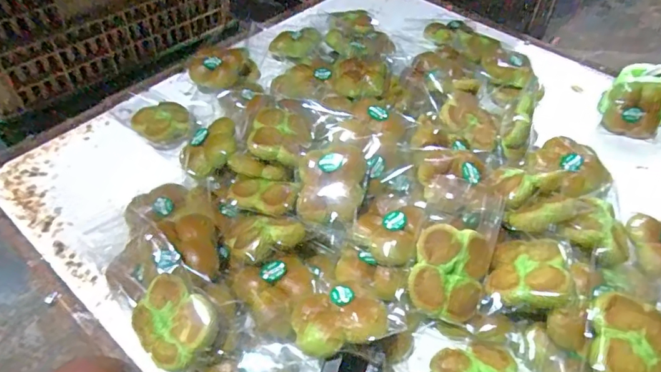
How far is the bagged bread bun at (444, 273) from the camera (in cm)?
65.5
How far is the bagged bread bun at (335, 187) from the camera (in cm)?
70.4
